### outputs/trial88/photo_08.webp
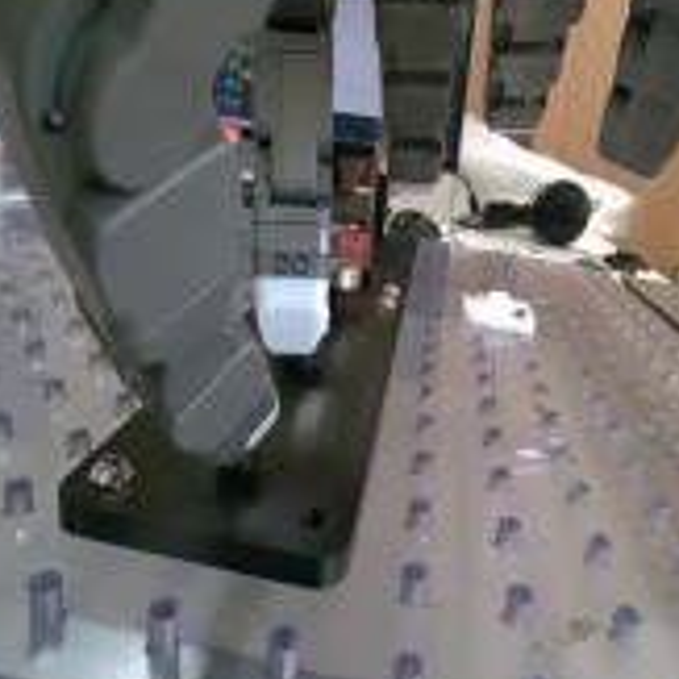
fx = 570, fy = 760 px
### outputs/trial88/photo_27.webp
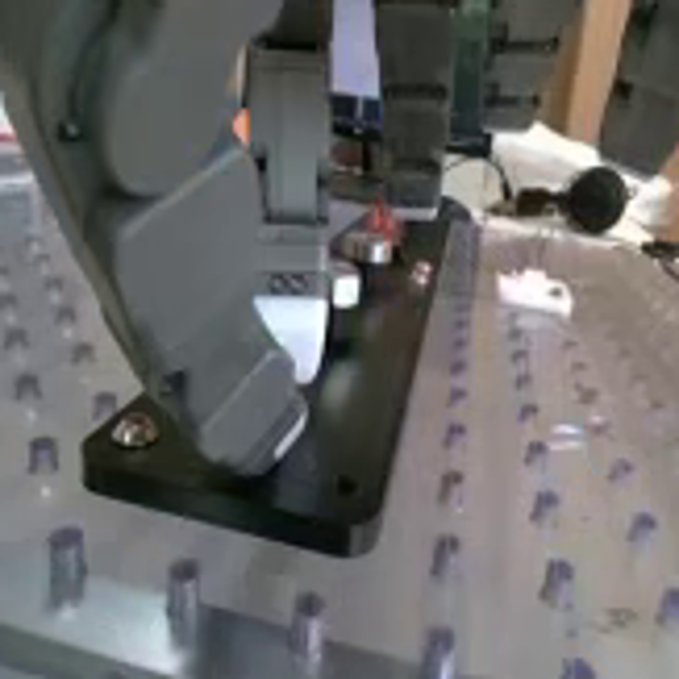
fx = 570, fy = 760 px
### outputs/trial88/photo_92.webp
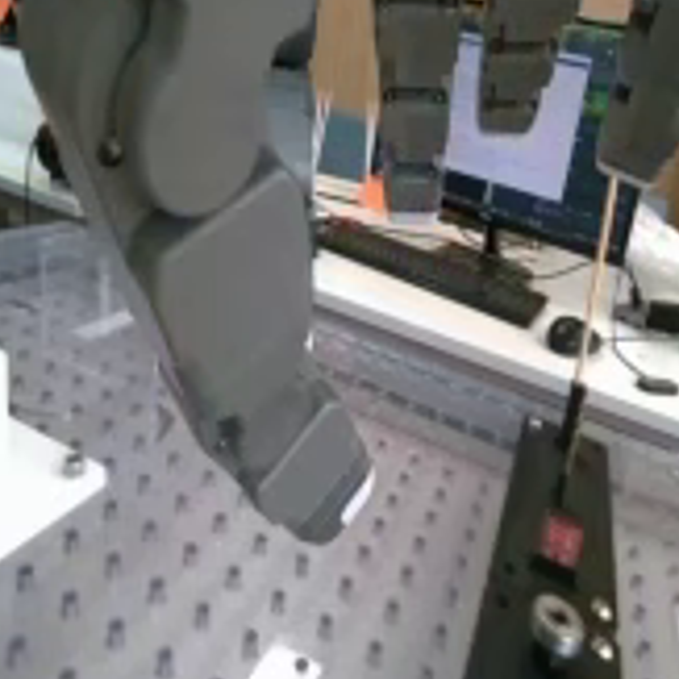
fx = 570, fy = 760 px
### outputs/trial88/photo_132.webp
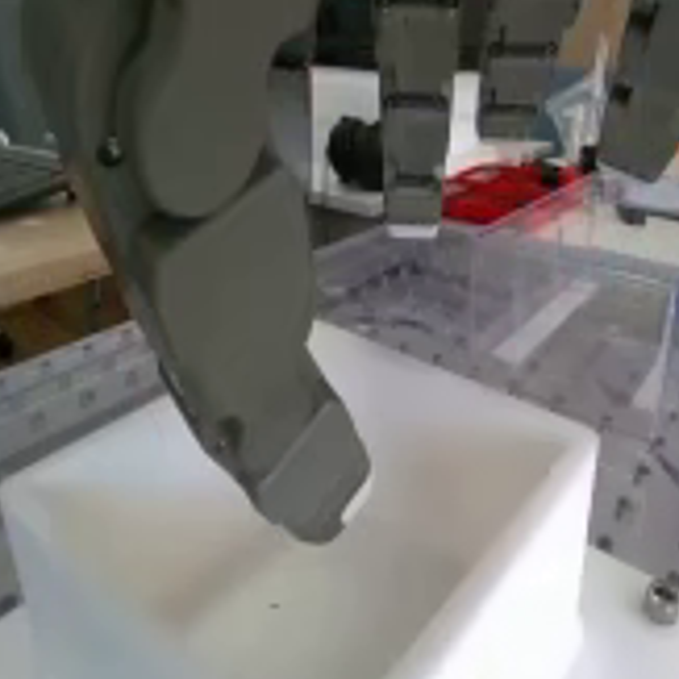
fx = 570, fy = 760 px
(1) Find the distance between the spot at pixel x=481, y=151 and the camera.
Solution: Roughly 1336mm from the viewpoint.
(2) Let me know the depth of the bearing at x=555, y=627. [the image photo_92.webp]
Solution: Its depth is about 248mm.
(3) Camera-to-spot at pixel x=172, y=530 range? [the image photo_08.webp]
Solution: Estimated at 130mm.
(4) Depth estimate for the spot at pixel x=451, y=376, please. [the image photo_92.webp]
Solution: It's roughly 524mm from the lens.
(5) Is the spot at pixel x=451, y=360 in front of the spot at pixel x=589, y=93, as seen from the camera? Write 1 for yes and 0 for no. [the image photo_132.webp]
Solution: 1
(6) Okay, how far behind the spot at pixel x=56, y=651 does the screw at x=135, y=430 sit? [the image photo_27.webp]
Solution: The gap is 43mm.
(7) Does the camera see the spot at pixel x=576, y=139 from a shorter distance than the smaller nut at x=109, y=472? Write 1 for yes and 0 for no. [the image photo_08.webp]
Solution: 0
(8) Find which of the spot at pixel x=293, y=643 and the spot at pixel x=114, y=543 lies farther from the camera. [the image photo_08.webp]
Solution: Farther: the spot at pixel x=114, y=543
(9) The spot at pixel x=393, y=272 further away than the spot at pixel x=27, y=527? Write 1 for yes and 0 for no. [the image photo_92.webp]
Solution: 1
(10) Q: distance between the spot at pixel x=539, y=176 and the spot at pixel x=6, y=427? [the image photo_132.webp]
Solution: Close to 869mm.
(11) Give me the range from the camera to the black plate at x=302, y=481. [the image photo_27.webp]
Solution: That's 130mm.
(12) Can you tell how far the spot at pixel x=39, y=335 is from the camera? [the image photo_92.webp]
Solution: Approximately 446mm.
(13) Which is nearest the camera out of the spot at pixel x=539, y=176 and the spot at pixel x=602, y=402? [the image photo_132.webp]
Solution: The spot at pixel x=602, y=402 is nearer the lens.
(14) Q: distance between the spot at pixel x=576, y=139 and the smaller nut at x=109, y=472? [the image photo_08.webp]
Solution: 2699mm or so.
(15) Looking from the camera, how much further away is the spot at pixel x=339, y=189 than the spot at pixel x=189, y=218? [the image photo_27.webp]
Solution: Approximately 970mm.
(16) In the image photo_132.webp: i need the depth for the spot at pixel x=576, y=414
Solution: Somewhere near 271mm.
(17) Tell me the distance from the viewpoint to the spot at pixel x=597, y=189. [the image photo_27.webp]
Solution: 1034mm from the camera.
